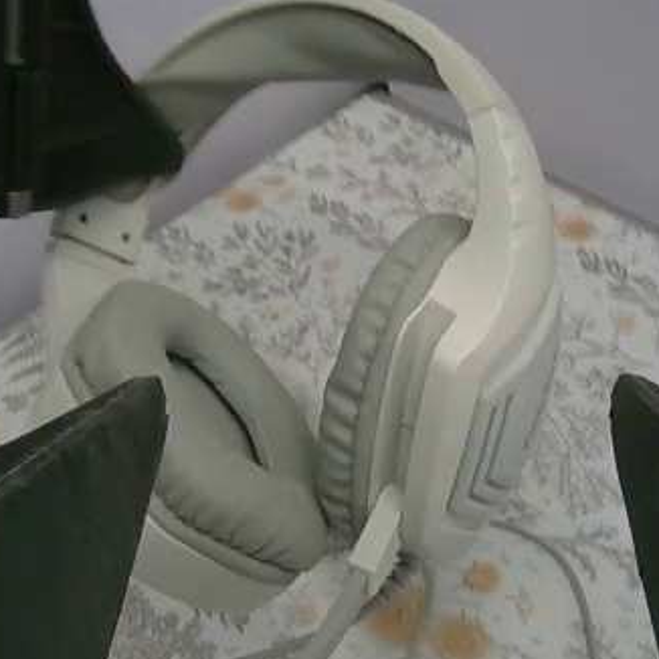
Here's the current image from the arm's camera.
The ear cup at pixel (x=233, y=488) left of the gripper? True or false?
true
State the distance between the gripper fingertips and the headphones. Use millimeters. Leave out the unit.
86
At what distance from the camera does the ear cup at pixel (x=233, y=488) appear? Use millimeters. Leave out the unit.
234
